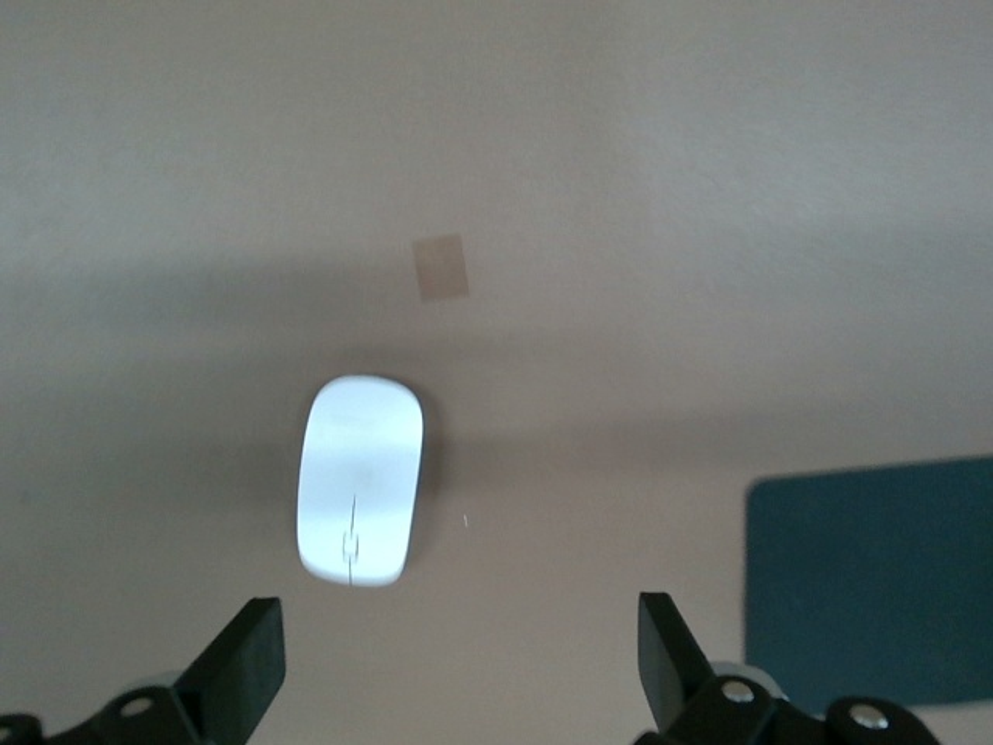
* **the white mouse L-R distance from jaws:** 59 millimeters to the left
* **the white mouse axial distance ahead of gripper:** 139 millimeters
